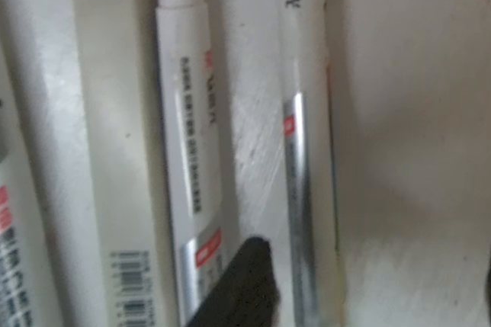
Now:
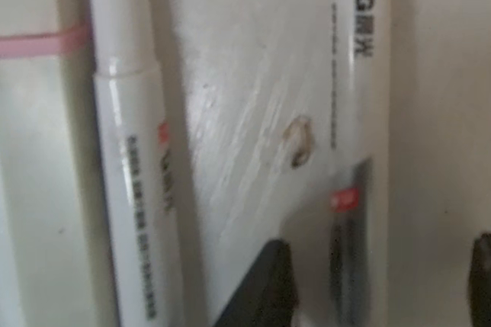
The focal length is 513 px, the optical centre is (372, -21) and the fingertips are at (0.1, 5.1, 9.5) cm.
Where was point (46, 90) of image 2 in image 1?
[118, 19]
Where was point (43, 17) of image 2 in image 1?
out of view
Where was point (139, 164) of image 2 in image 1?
[190, 81]
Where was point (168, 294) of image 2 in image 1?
[211, 193]
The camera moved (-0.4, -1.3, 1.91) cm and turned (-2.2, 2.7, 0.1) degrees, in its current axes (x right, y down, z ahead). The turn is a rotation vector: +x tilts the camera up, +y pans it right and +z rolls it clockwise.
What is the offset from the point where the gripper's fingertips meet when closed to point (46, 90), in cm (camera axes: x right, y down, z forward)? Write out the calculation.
Match in image 1: (118, 19)
Lens distortion: small
Without the rotation = (118, 19) rotated by (2.2, -2.7, -0.1) degrees = (88, 0)
Parallax in y = 0 − 90 = -90 px
Pixels from centre = 0 − (-21) = 21 px
Depth = (focal length × move down − pixels from centre × move ahead) ÷ parallax = (513 × (-1.3) − 21 × 1.91) ÷ (-90) = (-666.9 − 40.11) ÷ (-90) = -707.01 ÷ (-90) = 7.9 cm
Right of the camera = (x − centre x) × depth ÷ focal length = (46 − 372) × 7.9 ÷ 513 = -5.0 cm
Down from the camera = (y − centre y) × depth ÷ focal length = (90 − (-21)) × 7.9 ÷ 513 = 1.7 cm
From the fingertips = (right, down, depth) − fingertips = (-5.0, 1.7, 7.9) − (0.1, 5.1, 9.5) = (-5.1, -3.4, -1.6) cm
Between the fingers? no
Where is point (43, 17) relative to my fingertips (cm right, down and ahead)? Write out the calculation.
Match in image 1: out of view, so can't triangulate
Estimated depth ≈ 8.3 cm
Right of the camera = (x − centre x) × depth ÷ focal length = (43 − 372) × 8.3 ÷ 513 = -5.3 cm
Down from the camera = (y − centre y) × depth ÷ focal length = (17 − (-21)) × 8.3 ÷ 513 = 0.6 cm
From the fingertips = (right, down, depth) − fingertips = (-5.3, 0.6, 8.3) − (0.1, 5.1, 9.5) = (-5.4, -4.5, -1.2) cm
Between the fingers? no
